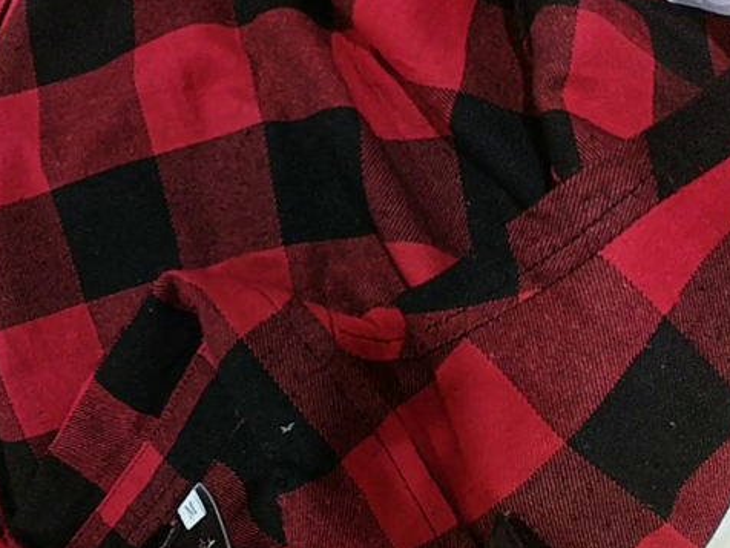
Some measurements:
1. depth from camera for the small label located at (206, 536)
14.6 centimetres
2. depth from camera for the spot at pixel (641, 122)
14.3 centimetres
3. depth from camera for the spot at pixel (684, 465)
10.9 centimetres
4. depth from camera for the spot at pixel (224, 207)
16.2 centimetres
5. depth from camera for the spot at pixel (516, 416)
12.3 centimetres
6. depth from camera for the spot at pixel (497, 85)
15.3 centimetres
